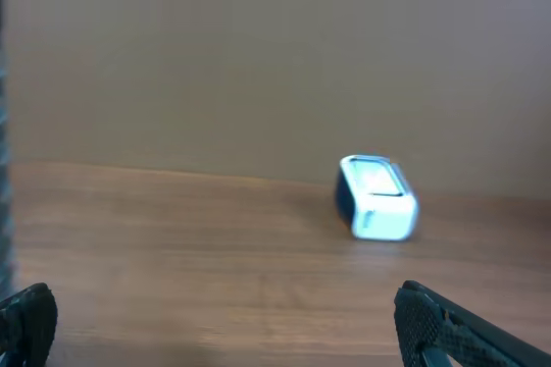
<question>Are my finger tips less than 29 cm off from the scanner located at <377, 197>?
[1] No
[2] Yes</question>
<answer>[1] No</answer>
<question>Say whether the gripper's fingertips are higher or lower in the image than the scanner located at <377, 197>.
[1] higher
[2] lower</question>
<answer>[2] lower</answer>
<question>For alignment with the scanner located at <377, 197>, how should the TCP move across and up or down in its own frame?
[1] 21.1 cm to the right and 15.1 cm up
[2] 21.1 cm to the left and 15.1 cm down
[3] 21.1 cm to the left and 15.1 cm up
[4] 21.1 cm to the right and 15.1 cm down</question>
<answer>[4] 21.1 cm to the right and 15.1 cm down</answer>
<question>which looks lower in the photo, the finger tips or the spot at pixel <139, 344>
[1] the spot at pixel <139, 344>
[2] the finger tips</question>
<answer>[1] the spot at pixel <139, 344></answer>
